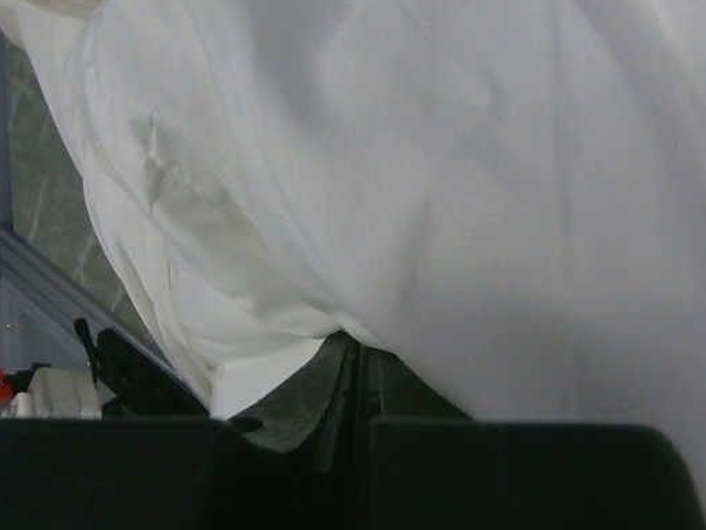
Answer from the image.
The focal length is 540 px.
1. which is nearer, point column 296, row 405 or point column 89, row 346
Tell me briefly.
It's point column 296, row 405.
2. distance point column 296, row 405 and point column 540, row 338
Tell me briefly.
I'd say 0.063 meters.
3. What's the straight distance from point column 496, row 185 over to point column 635, row 414? Tell me briefly.
They're about 0.060 meters apart.
4. For this photo, is point column 7, row 138 or point column 496, row 185 closer to the camera? Tell me briefly.
Point column 496, row 185, I think.
5. Kindly provide the distance between point column 89, row 346 and point column 7, row 138. Tell me briefly.
0.241 meters
